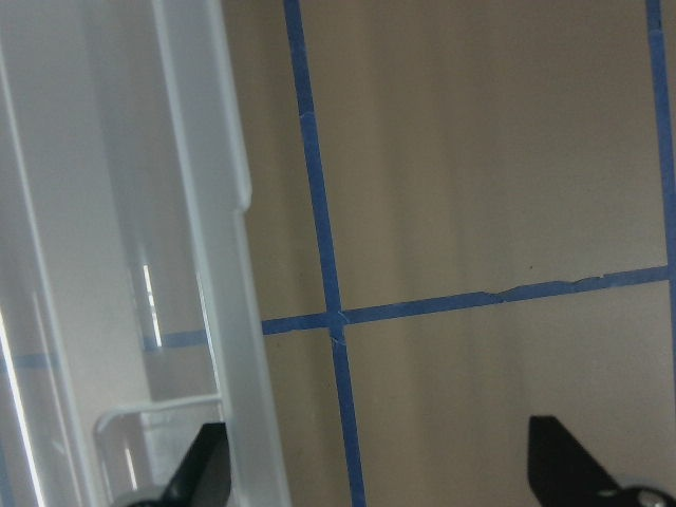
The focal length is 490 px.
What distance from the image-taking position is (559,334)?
0.34 m

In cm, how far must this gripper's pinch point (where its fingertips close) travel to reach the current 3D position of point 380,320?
17.1

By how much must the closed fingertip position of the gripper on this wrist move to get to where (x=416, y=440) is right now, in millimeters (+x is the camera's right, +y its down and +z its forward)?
(41, 72, 180)

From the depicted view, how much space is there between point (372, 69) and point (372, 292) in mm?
143

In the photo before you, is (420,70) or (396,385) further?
(396,385)

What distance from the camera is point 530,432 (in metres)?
0.14

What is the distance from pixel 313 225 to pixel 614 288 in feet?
0.69

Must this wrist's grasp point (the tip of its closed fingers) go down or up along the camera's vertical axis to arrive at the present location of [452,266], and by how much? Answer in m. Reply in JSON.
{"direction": "up", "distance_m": 0.049}

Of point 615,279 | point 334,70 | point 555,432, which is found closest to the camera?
point 555,432

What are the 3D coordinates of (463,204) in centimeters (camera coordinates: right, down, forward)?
(8.1, -3.2, 32.3)

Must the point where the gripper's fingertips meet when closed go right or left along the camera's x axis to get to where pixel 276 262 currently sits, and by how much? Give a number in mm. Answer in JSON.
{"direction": "left", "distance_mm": 54}

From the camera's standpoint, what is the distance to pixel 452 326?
332mm

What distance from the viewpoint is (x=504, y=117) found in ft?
1.04

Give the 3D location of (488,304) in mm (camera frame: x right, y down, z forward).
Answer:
(100, 35, 332)

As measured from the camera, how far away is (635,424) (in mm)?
346

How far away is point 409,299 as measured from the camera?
32.9 centimetres

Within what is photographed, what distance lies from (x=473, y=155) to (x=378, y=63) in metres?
0.09

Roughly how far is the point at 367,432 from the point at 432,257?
12.9 cm

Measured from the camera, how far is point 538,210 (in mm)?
326

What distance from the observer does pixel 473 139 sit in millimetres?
319

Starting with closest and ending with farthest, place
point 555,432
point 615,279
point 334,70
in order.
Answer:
point 555,432
point 334,70
point 615,279

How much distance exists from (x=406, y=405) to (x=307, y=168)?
17.3 cm

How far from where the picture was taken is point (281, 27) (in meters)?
0.31

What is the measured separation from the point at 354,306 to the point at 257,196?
0.316 feet

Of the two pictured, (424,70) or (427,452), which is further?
(427,452)

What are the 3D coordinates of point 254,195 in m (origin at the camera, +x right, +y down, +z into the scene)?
(-0.056, -0.037, 0.317)
